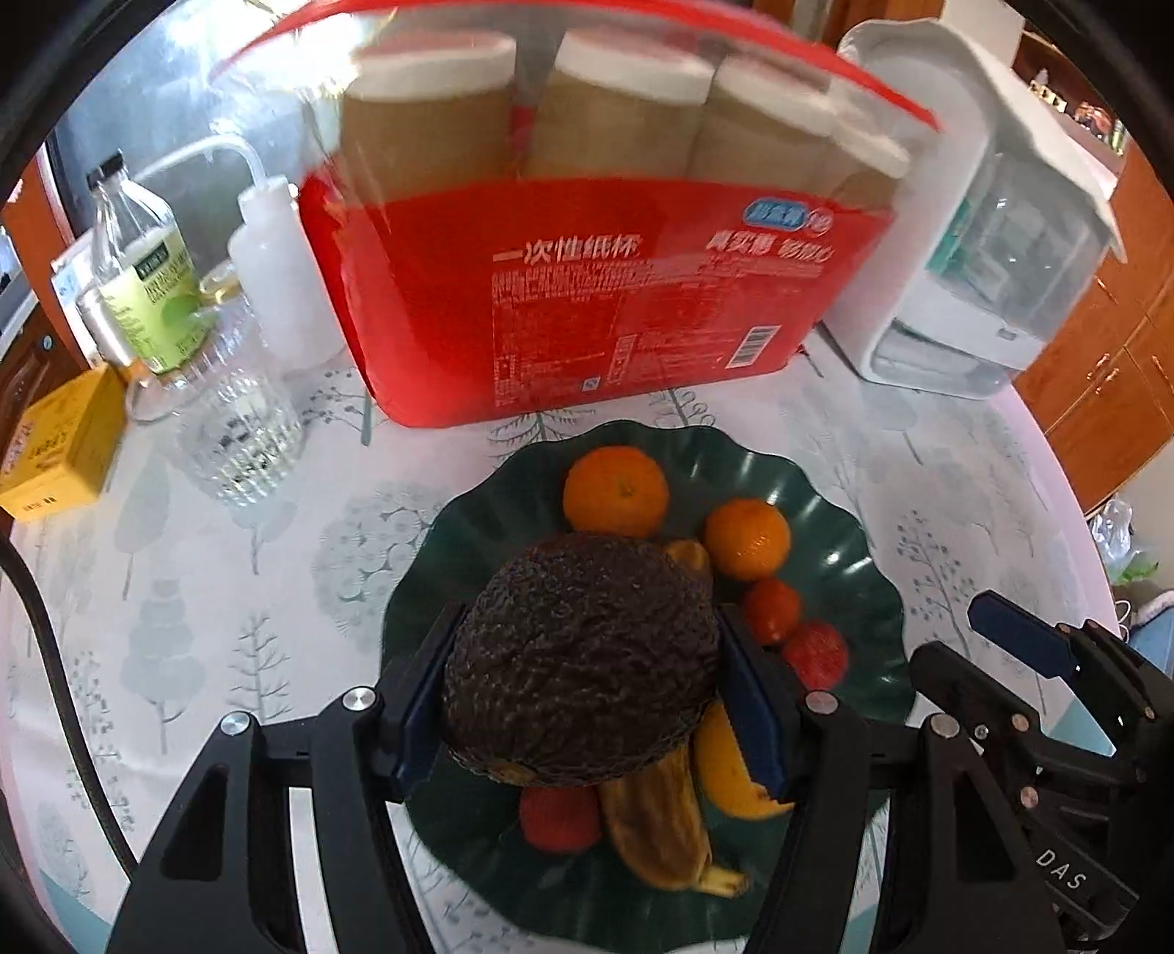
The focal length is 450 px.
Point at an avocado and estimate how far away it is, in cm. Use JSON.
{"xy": [580, 671], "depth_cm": 7.6}
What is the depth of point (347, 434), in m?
0.23
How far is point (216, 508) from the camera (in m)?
0.20
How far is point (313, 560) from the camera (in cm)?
19.3
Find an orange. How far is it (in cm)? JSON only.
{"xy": [613, 492], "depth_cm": 18.2}
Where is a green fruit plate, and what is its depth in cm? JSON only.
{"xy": [850, 597], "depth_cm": 19.4}
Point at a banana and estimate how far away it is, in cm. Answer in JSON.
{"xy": [658, 833], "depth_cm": 12.1}
